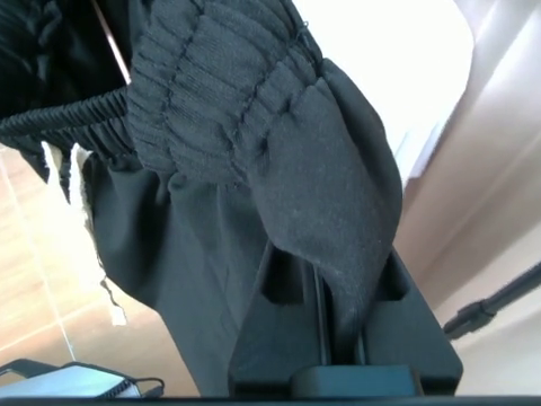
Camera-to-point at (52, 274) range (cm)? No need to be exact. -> It's 121 cm away.
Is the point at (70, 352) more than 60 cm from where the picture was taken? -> yes
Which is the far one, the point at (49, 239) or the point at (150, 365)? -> The point at (49, 239) is the more distant one.
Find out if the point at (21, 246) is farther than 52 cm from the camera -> yes
